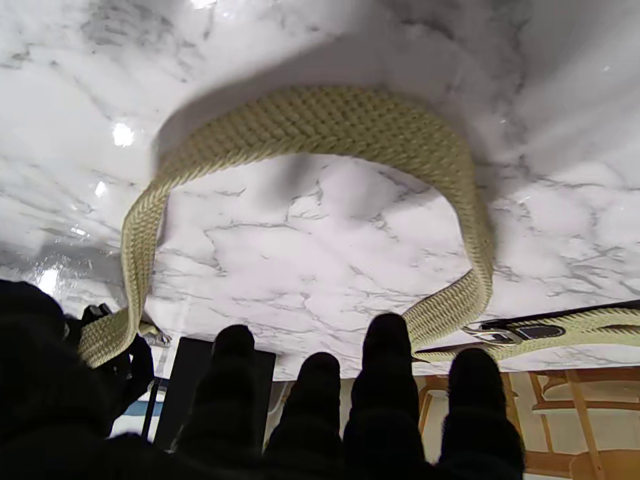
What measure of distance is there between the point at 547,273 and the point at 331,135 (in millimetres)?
191

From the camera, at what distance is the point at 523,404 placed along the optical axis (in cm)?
60.2

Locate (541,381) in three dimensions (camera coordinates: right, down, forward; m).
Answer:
(0.356, 0.229, 0.604)

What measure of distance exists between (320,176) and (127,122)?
0.087m

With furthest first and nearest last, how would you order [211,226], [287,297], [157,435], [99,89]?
[157,435], [287,297], [211,226], [99,89]

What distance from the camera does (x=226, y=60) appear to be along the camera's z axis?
123 mm

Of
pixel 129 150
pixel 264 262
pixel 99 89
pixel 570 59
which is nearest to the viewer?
pixel 570 59

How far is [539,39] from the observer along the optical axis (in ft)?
0.366

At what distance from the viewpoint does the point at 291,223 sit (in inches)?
8.34

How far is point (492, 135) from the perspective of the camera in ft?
0.473

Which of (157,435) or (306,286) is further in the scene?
(157,435)

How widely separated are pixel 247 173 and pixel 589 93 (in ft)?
0.435

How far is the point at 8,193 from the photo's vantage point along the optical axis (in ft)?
0.678

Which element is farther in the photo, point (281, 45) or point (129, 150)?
point (129, 150)

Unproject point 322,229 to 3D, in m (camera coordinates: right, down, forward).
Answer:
(0.001, -0.006, 0.215)

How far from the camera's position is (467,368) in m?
0.123

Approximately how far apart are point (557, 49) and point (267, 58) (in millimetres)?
87

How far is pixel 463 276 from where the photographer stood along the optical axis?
252 mm

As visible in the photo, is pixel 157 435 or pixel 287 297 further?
pixel 157 435

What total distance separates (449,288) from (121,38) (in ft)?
0.784

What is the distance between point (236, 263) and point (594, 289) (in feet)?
0.806

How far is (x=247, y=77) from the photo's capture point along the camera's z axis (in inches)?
5.04

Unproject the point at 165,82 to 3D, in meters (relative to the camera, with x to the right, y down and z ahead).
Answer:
(-0.057, -0.058, 0.132)
